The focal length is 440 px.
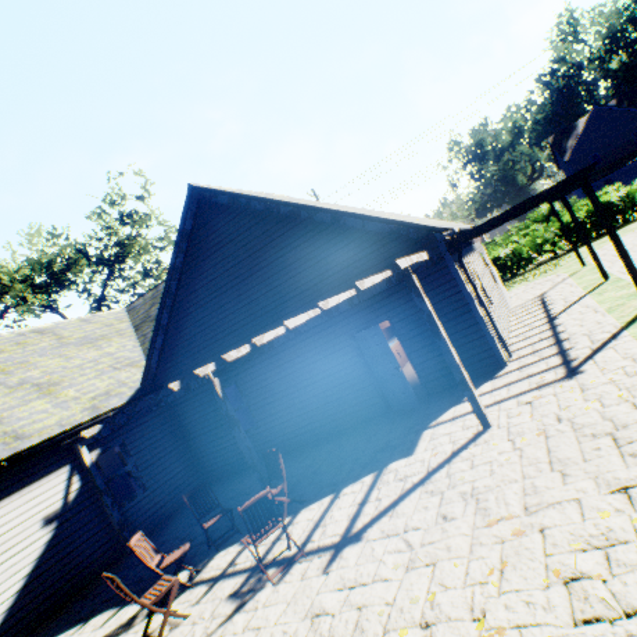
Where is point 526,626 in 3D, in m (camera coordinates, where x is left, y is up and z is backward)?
(-1.63, -2.40, -3.48)

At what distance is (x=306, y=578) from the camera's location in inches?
234

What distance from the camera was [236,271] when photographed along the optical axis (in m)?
12.6

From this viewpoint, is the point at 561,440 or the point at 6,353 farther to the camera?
the point at 6,353

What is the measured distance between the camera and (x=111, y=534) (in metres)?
11.6

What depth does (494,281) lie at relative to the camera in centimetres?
1729

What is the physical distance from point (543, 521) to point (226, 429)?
10.7m

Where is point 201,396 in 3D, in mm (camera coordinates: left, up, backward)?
(3553, -2366, -13968)

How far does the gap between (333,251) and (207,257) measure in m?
3.92

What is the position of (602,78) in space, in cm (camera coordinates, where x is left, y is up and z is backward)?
(-4382, 3697, -6484)

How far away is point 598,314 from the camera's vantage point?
10241mm

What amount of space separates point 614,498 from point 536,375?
15.0 feet

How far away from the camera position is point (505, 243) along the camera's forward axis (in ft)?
138

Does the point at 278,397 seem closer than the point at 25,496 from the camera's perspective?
No

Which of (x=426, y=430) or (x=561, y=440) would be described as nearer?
(x=561, y=440)

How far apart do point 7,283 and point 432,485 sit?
118ft

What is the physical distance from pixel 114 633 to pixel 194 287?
27.3ft

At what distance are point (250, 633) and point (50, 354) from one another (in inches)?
524

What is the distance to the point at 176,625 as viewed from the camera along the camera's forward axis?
658 centimetres

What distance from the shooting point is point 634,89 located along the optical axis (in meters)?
53.9

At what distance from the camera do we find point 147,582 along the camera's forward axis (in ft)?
29.2

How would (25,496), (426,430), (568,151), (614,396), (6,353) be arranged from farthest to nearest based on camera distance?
(568,151) > (6,353) > (25,496) > (426,430) > (614,396)

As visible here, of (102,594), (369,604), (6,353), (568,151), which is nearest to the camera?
(369,604)
